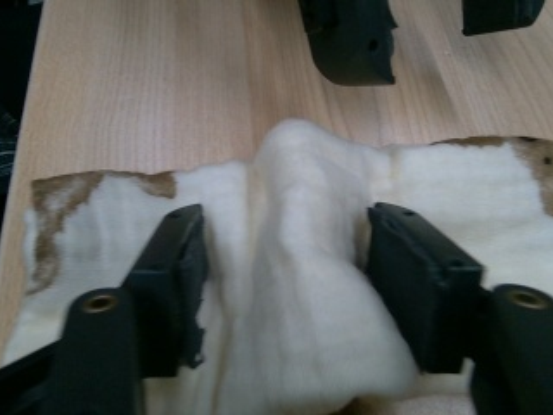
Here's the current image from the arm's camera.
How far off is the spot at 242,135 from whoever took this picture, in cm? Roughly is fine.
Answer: The spot at 242,135 lies at roughly 13 cm from the camera.
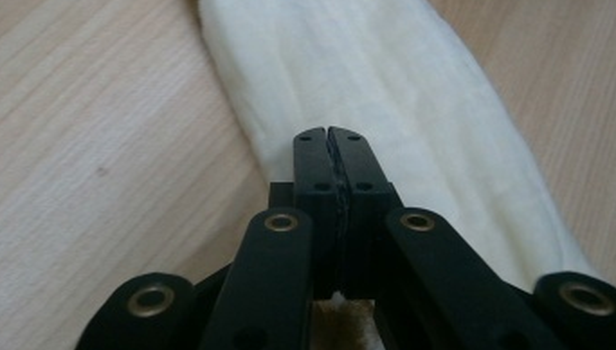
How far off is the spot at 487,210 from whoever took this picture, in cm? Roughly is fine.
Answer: The spot at 487,210 lies at roughly 11 cm from the camera.
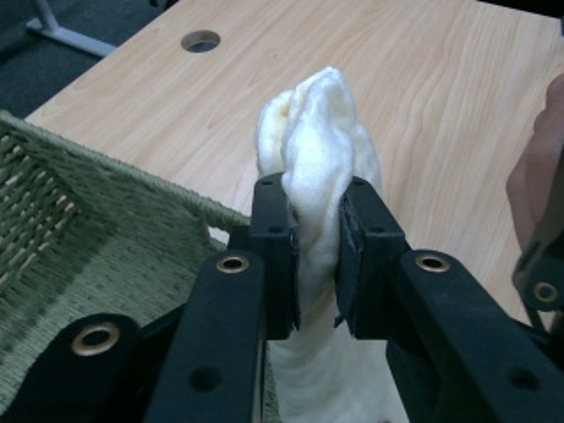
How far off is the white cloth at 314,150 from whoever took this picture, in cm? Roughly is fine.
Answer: The white cloth at 314,150 lies at roughly 10 cm from the camera.
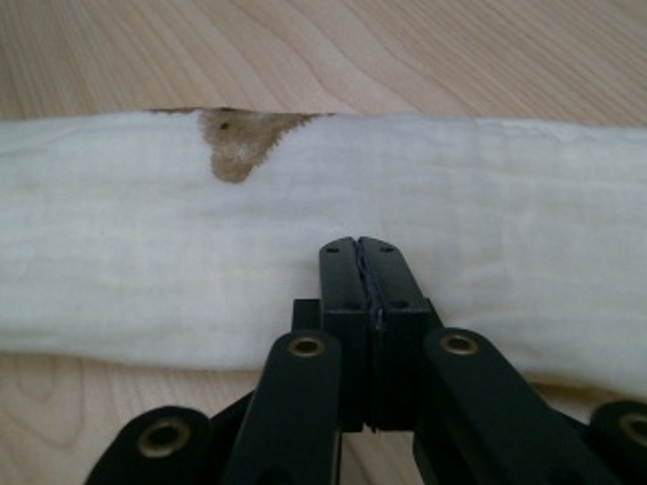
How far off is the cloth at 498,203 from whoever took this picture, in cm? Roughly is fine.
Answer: The cloth at 498,203 lies at roughly 10 cm from the camera.
